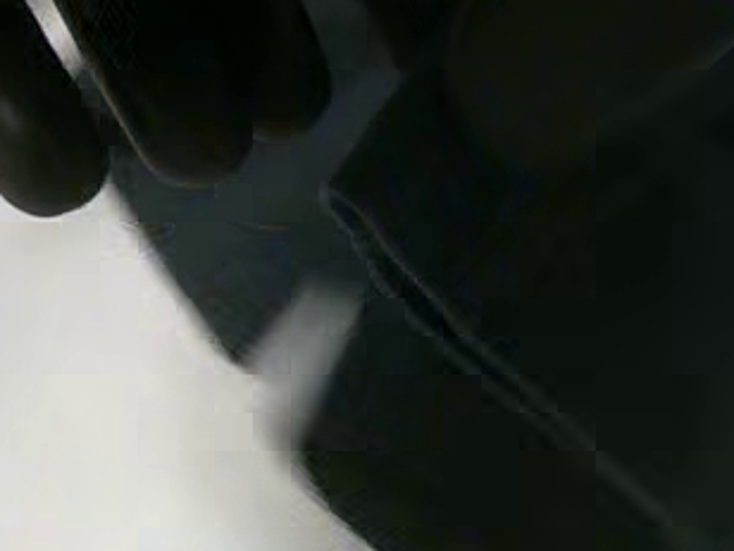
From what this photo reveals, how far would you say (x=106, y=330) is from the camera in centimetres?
47.1

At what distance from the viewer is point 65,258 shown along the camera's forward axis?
20.47 inches

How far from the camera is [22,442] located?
46.6 centimetres

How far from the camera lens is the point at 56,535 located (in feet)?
1.394

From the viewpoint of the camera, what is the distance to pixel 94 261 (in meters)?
0.505

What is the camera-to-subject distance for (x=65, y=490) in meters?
0.434

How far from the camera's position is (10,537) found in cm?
44.0
